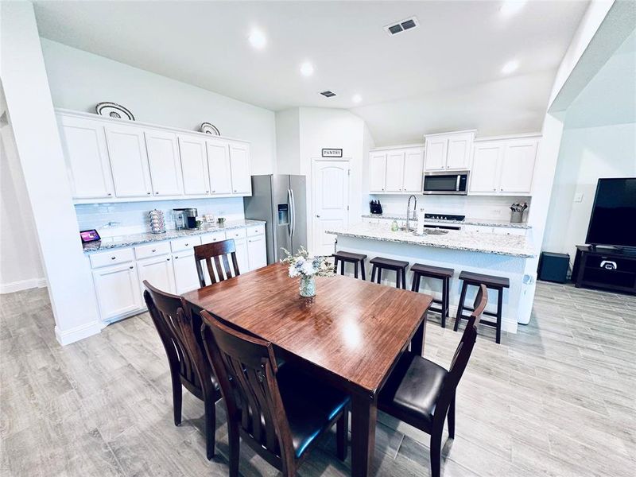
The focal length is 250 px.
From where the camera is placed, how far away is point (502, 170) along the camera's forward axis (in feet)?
14.4

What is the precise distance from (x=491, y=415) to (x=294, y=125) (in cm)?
508

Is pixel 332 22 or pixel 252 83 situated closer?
pixel 332 22

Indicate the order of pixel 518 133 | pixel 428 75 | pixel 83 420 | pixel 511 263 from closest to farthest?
pixel 83 420 < pixel 511 263 < pixel 428 75 < pixel 518 133

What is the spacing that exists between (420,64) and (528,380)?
3591 mm

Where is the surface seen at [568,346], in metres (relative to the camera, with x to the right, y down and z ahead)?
(2.47, 1.07, 2.51)

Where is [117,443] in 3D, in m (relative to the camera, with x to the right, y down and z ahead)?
(-1.26, 1.29, 1.60)

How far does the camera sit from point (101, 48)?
287 centimetres

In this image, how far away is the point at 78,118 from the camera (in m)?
2.65

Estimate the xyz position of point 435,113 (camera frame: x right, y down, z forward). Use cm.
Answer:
(213, -228, 461)

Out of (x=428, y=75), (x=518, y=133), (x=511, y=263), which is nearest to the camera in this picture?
(x=511, y=263)

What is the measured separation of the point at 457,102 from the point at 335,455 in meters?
5.07

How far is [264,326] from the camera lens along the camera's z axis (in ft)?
4.74

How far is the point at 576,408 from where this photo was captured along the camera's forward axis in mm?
1817

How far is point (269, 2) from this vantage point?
212 cm

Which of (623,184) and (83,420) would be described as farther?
(623,184)

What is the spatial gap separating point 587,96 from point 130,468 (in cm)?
612

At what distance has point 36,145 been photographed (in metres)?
2.30

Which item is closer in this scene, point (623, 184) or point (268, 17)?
point (268, 17)

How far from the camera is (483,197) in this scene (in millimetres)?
4867

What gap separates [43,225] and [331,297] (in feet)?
9.11

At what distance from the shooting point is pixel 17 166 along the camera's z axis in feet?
12.3

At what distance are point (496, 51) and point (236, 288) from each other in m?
3.81
